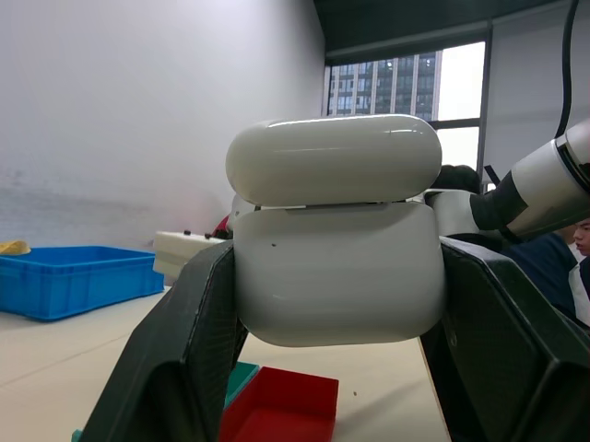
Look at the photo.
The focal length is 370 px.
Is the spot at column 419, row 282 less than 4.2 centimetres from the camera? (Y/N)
N

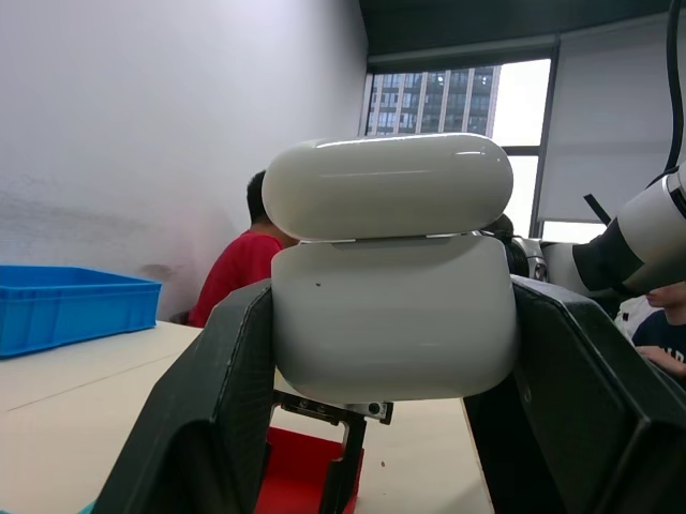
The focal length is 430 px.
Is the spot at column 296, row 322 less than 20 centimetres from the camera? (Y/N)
Y

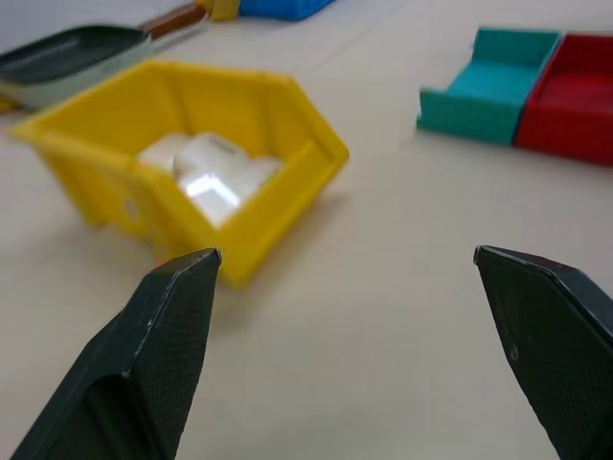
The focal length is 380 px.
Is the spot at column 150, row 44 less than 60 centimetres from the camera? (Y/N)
Y

